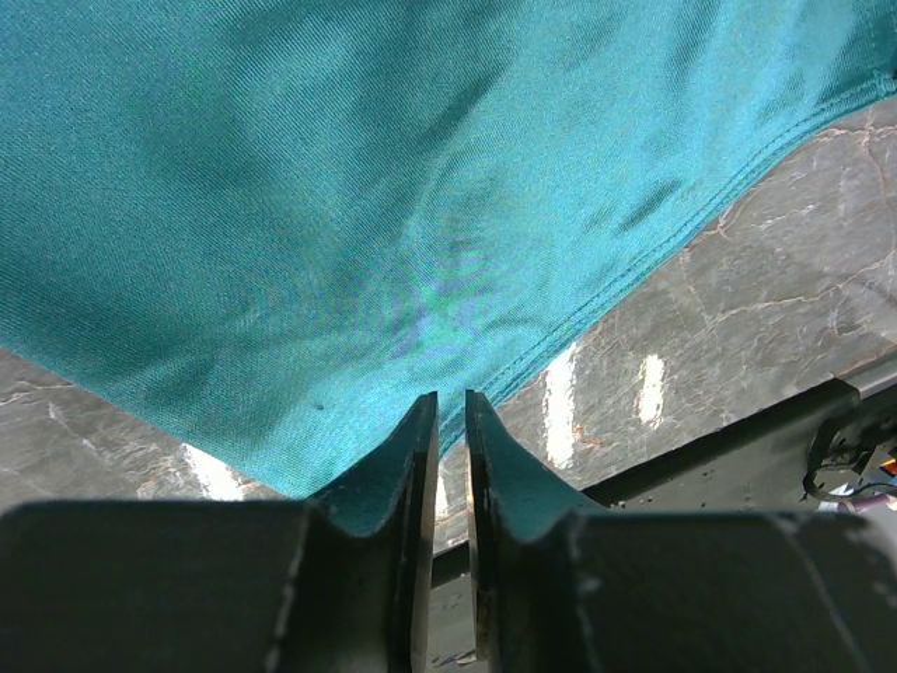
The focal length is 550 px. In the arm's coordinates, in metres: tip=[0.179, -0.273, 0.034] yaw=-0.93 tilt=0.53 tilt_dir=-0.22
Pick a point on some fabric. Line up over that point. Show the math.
Fabric: pixel (290, 218)
Going straight down, the gripper lands at: (417, 360)
Offset right in the image: about -0.032 m
Offset up in the image: about 0.050 m
Image right, in the arm's axes = (cos(yaw), sin(yaw)) = (cos(-0.93), sin(-0.93)) = (0.598, -0.802)
Image up, in the arm's axes = (-sin(yaw), cos(yaw)) = (0.802, 0.598)
Move = offset right * image right + offset up * image up = -0.032 * (0.598, -0.802) + 0.050 * (0.802, 0.598) = (0.021, 0.056) m
Target = tip + move = (0.179, -0.273) + (0.021, 0.056) = (0.200, -0.217) m
Length of the move = sqrt(0.021^2 + 0.056^2) = 0.060 m
Lined up already (within 0.02 m)? 0.060 >= 0.02, so no
